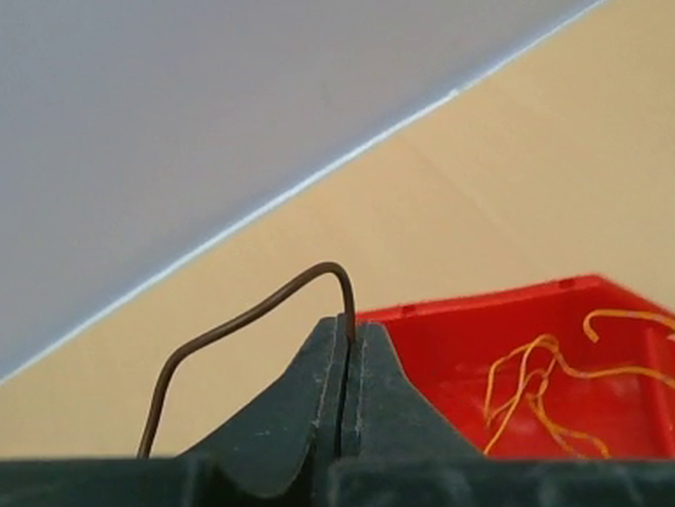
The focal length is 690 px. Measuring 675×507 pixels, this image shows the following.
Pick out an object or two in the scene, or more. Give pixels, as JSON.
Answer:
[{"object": "thin dark cable", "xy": [232, 321]}]

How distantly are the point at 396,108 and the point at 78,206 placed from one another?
277 mm

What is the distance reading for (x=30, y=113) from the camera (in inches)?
18.90

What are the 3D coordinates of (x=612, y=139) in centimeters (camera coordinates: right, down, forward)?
(21.0, -8.7, 51.3)

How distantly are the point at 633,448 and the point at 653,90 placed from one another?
30.4cm

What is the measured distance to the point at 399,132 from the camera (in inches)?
24.10

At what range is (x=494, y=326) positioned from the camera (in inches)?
15.12

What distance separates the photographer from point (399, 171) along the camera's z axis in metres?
0.58

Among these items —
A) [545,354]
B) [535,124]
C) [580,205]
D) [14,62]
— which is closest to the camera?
[545,354]

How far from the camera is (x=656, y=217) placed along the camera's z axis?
45.6 cm

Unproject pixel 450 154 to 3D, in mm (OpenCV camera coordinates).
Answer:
(95, -83, 569)

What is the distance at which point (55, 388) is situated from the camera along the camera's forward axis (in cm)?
57.3

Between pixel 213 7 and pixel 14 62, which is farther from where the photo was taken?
pixel 213 7

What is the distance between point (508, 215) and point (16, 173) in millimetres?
356

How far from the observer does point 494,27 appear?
0.60m

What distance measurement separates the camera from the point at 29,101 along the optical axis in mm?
474

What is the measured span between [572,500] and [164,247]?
586 mm

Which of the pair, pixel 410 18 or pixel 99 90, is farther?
pixel 410 18
